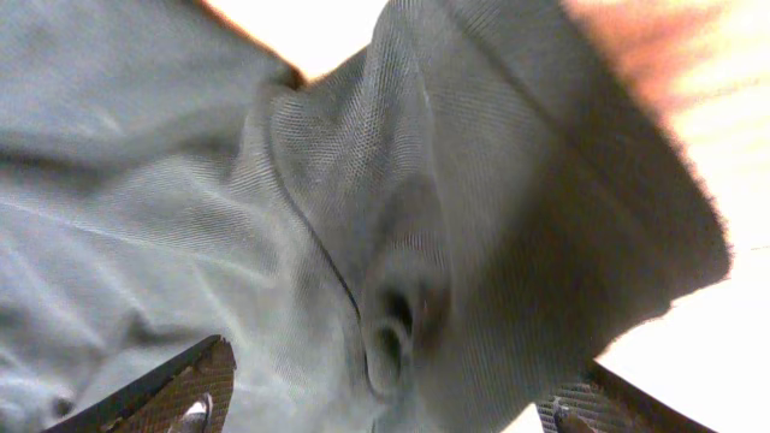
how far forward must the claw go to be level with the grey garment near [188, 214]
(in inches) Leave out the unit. 3.3
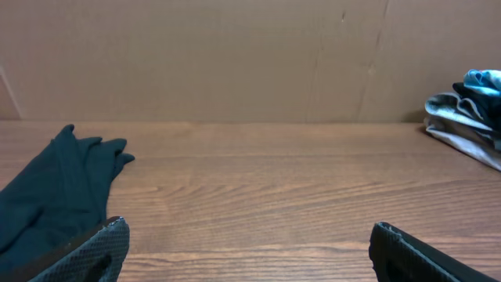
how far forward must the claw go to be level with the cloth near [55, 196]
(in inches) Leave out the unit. 7.8
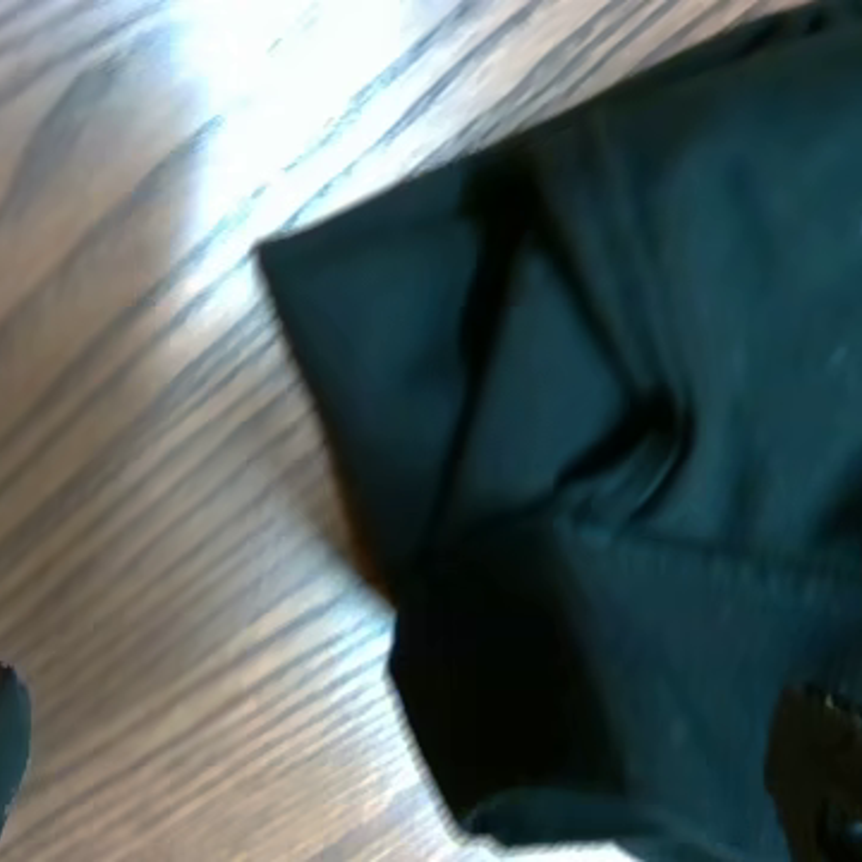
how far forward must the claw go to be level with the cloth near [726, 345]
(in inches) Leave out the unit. 2.2
